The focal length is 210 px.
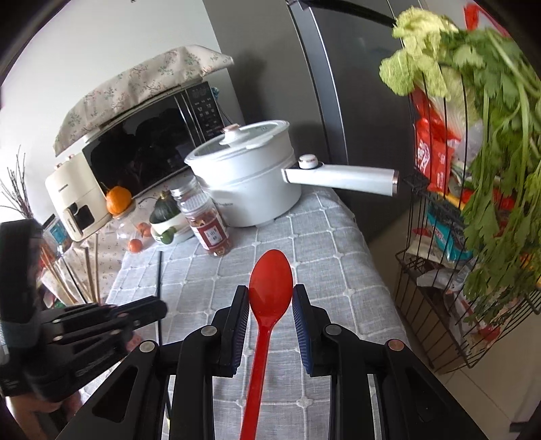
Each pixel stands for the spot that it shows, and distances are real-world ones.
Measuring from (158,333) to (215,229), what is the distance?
0.216 metres

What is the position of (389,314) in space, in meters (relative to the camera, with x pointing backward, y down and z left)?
(-0.223, 0.098, -0.149)

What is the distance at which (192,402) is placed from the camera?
0.043 m

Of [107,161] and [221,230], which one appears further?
[107,161]

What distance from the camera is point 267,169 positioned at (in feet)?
1.193

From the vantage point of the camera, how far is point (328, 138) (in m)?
0.486

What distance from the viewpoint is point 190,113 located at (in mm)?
507

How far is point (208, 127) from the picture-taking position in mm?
556

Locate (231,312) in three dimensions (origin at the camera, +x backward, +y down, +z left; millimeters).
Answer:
(-92, 35, 19)

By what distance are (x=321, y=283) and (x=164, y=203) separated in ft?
1.297

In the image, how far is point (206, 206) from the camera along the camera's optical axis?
34.3cm

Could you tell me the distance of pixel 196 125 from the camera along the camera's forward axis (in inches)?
21.10

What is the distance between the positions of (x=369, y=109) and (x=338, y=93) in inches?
4.78

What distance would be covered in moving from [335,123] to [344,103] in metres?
0.057

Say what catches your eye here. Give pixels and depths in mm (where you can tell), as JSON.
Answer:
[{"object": "red plastic spoon", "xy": [270, 290], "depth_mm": 115}, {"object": "microwave", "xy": [148, 145], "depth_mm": 498}, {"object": "black wire rack", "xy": [439, 304]}]

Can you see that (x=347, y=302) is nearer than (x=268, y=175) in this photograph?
Yes

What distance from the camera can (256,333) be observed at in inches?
10.29
